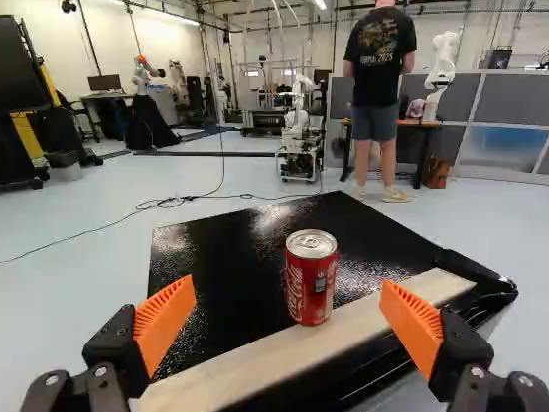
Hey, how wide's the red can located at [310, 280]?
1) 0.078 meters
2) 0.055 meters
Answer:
2
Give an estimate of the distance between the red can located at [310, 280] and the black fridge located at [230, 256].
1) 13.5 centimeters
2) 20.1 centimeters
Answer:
2
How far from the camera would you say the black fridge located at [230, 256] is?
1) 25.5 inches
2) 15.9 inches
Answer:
2
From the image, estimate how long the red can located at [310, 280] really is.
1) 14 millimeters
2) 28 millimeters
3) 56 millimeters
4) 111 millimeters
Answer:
4
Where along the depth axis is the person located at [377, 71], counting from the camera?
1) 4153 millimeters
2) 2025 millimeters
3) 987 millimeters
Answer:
2
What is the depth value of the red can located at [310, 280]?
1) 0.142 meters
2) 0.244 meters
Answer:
2
